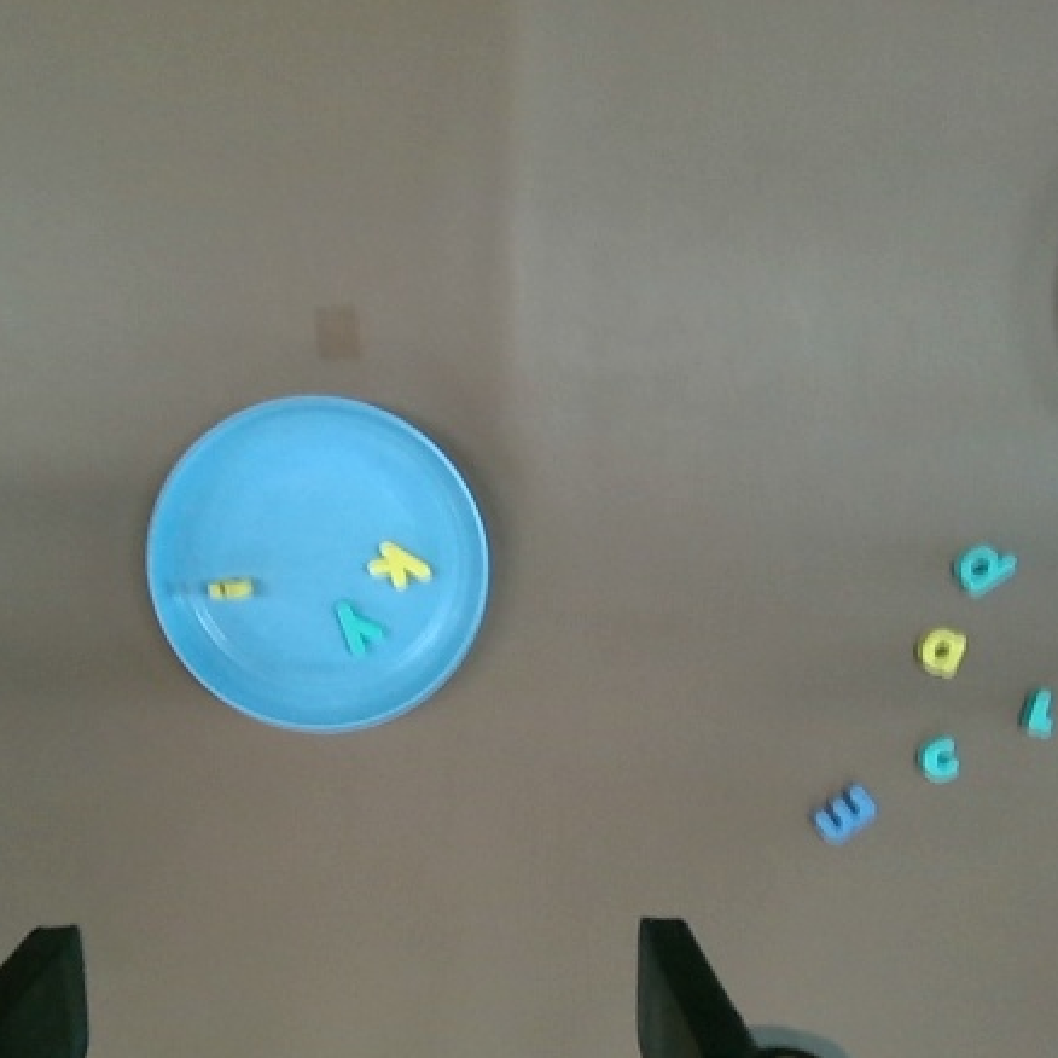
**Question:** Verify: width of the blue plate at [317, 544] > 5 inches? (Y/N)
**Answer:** Y

